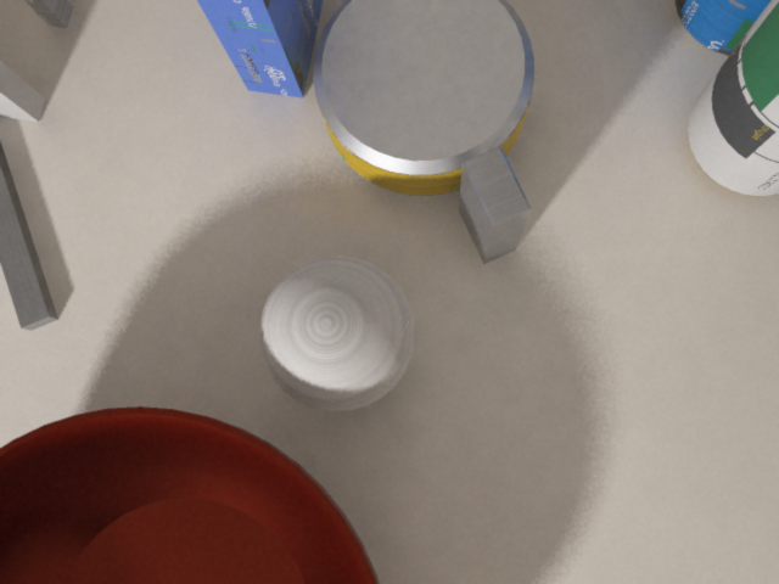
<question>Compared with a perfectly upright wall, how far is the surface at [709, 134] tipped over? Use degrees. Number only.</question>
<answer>0</answer>
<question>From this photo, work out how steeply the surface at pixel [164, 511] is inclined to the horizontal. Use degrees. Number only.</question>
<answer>0</answer>
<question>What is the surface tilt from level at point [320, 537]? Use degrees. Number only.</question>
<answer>49</answer>
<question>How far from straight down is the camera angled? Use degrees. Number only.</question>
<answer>11</answer>
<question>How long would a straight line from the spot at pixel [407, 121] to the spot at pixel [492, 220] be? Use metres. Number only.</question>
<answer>0.060</answer>
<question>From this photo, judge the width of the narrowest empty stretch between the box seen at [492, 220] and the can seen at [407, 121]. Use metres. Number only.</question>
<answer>0.007</answer>
